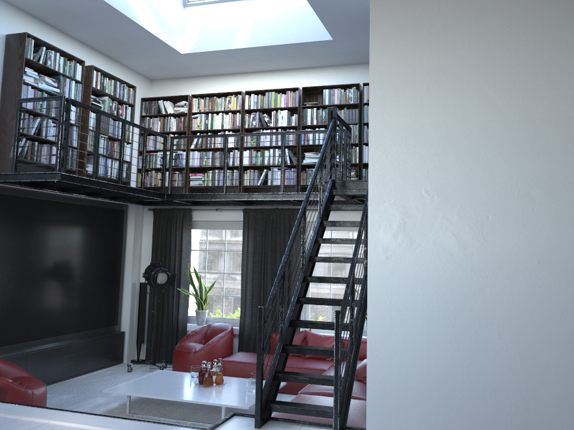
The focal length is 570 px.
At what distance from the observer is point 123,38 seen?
756 cm

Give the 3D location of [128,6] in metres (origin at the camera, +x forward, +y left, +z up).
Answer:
(6.83, 1.93, 2.52)

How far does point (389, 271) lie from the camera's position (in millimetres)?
3441

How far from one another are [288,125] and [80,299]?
3.80m

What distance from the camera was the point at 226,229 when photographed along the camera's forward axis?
8964 mm

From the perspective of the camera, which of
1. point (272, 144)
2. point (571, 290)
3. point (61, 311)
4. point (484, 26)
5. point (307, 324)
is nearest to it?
point (571, 290)

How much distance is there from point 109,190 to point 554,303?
521cm

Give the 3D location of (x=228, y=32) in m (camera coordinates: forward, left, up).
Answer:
(7.89, 0.81, 2.55)

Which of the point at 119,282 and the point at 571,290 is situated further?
the point at 119,282

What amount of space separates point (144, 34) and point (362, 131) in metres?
3.20

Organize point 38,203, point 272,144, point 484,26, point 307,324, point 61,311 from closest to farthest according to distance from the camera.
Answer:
point 484,26 < point 307,324 < point 38,203 < point 61,311 < point 272,144

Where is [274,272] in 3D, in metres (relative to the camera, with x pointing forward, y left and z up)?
(8.46, 0.19, -0.83)

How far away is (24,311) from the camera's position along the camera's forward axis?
7.05 m

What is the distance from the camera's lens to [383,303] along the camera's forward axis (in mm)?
3439

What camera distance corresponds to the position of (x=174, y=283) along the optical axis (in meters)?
8.24

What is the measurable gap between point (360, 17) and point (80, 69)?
143 inches

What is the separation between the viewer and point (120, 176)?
7.11m

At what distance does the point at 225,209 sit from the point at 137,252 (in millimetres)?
1627

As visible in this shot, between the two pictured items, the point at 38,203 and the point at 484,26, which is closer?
the point at 484,26

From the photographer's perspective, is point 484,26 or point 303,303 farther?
point 303,303

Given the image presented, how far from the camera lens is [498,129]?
330 centimetres

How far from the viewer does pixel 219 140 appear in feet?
28.5

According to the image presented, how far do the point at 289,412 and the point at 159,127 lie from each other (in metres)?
5.96
